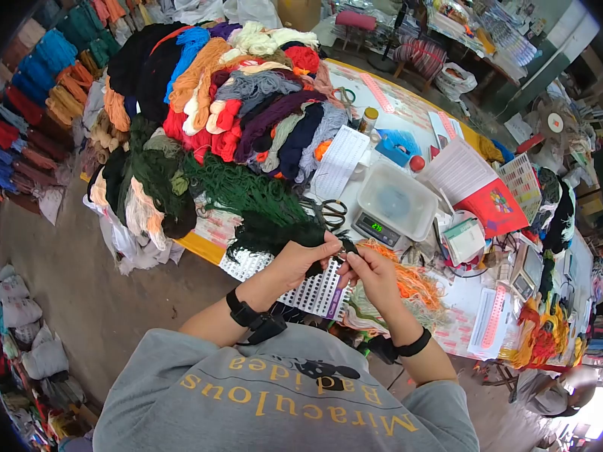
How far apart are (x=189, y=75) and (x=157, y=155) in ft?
1.02

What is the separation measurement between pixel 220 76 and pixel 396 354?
2.912 ft

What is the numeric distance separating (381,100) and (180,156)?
38.57 inches

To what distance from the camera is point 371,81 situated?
1.03 meters

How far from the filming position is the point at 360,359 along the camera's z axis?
473 millimetres

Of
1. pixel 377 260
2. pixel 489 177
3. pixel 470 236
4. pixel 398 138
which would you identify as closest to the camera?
pixel 377 260

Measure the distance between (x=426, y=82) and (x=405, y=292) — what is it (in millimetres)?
2100

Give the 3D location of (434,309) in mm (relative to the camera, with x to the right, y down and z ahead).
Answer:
(509, 323, 748)

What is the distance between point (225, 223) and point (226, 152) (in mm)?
255

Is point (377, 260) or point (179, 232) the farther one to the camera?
point (179, 232)

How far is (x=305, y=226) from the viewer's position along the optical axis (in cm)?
39.0

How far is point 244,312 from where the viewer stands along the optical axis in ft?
1.13

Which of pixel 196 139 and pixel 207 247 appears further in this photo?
pixel 207 247

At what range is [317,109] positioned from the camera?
2.346 ft

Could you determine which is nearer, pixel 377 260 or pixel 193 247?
pixel 377 260

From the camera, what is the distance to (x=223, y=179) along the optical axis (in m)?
0.80

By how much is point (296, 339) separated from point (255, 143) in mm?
564

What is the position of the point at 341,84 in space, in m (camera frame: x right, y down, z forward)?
(0.198, -0.727, 1.014)

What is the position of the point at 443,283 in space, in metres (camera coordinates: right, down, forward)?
(0.596, 0.239, 0.824)

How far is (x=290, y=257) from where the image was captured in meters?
0.36

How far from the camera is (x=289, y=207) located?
32.47 inches

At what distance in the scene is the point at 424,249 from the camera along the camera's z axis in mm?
827

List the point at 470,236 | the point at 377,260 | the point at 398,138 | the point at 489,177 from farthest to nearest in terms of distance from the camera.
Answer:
the point at 398,138 → the point at 470,236 → the point at 489,177 → the point at 377,260
